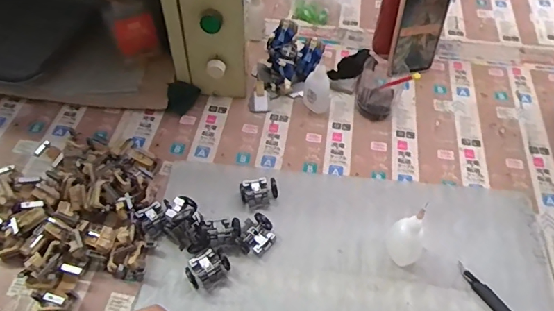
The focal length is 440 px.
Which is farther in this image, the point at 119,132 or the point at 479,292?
the point at 119,132

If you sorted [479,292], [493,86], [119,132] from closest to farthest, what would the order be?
[479,292] → [119,132] → [493,86]

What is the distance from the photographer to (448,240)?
54.6cm

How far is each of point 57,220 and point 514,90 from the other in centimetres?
68.7

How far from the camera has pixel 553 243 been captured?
0.55 meters

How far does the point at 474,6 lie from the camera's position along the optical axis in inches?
32.95

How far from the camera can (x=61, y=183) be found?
0.55 metres

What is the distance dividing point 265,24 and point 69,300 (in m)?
0.53

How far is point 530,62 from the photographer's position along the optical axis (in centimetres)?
74.4

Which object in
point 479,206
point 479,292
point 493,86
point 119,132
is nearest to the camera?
point 479,292

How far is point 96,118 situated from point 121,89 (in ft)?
0.19

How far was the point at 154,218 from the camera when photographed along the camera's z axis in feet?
1.80

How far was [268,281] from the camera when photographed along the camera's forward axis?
0.51m

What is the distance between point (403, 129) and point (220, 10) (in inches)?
12.43

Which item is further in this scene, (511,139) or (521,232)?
(511,139)

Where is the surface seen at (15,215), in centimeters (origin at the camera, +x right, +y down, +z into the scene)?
(-30.8, 7.1, 51.9)

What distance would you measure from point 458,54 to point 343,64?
0.22 m

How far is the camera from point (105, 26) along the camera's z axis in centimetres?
67.0

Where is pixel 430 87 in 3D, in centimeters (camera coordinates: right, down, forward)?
(24.8, -11.1, 71.2)

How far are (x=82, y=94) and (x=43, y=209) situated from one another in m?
0.22

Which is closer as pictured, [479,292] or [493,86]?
[479,292]

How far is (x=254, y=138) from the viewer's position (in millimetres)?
647

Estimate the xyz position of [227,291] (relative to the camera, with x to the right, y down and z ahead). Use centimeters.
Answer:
(-5.7, 15.7, 50.6)
